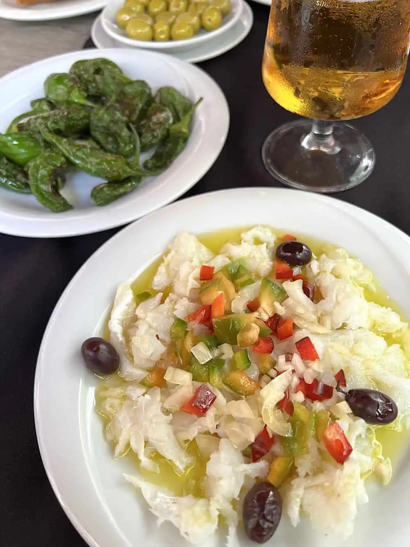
Could you estimate how far the glass base at x=319, y=156 is from the camera?
a: 12in b: 8in c: 17in d: 25in
Answer: c
depth of the black olive at x=262, y=511
a: 24in b: 12in c: 5in d: 3in
Answer: b
Estimate the camera's range to the diced red pepper at x=337, y=443.
a: 23in b: 12in
Answer: b
Find the depth of the diced green pepper at x=298, y=432.
a: 12in b: 7in c: 3in d: 2in
Answer: a
Please report the distance between the lens and the green padrón pepper at x=171, y=144.
a: 18in b: 26in
Answer: a
Given 8.3in, is the blistered green pepper at x=93, y=157 nearer the camera than that?
a: No b: Yes
Answer: a
